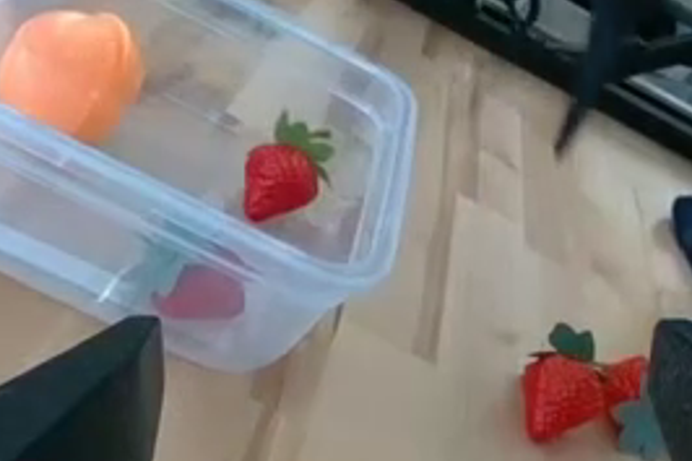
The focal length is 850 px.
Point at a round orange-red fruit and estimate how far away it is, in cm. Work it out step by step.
Position in the image: (68, 71)
Opposite edges: (11, 38), (136, 95)
Apparent size = sqrt((136 - 11)^2 + (95 - 38)^2) = 137 px
Actual size ≈ 5.1 cm
Distance = focal length * actual size / apparent size = 850 * 5.1 / 137 = 31.6 cm
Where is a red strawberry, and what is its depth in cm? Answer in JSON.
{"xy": [282, 175], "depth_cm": 33.1}
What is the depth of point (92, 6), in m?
0.36
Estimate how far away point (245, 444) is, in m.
0.26
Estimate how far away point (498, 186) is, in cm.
50.3
